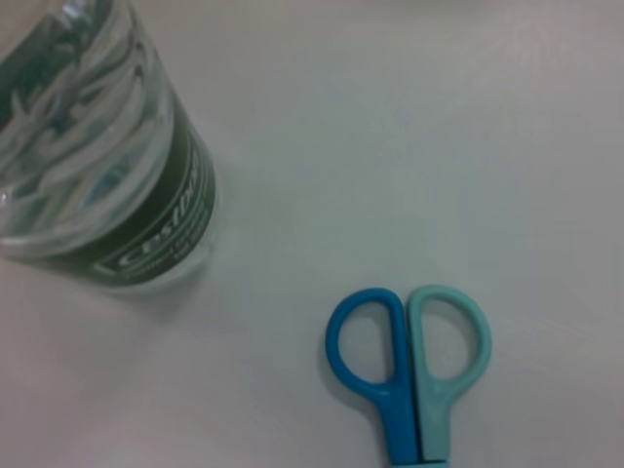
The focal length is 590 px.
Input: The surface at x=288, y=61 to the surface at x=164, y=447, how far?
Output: 142 mm.
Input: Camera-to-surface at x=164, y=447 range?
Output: 195 mm.
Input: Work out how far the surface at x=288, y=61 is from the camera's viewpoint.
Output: 222 mm.
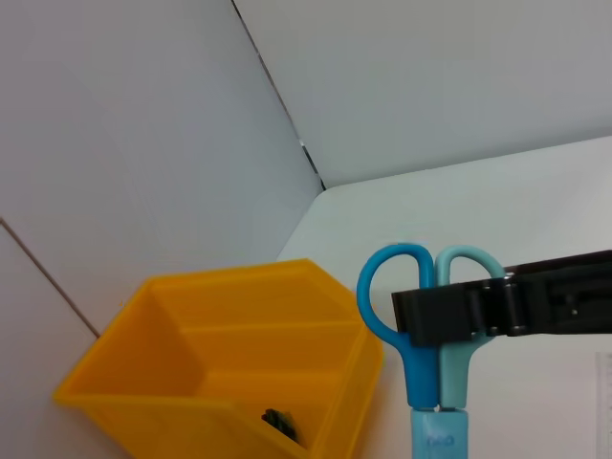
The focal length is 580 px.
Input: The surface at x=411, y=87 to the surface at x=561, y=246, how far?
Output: 268 mm.
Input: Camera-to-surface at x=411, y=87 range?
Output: 689 mm.
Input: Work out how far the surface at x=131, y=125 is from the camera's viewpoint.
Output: 559 mm.
